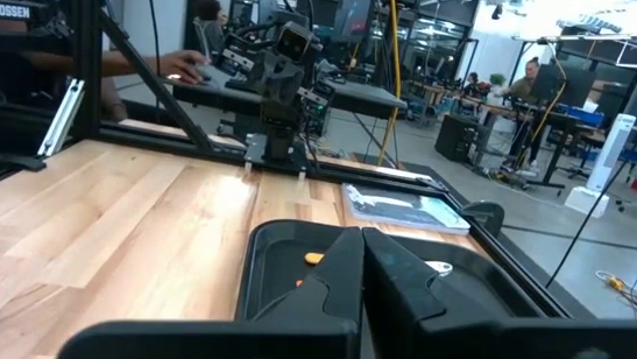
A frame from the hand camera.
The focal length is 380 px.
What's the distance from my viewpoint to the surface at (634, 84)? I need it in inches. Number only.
194.2
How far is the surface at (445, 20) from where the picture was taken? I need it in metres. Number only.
5.528
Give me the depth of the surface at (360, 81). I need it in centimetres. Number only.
161.9
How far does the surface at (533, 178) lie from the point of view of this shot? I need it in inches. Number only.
200.9
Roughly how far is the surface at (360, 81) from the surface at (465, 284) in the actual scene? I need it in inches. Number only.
48.7
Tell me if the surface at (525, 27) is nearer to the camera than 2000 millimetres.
No
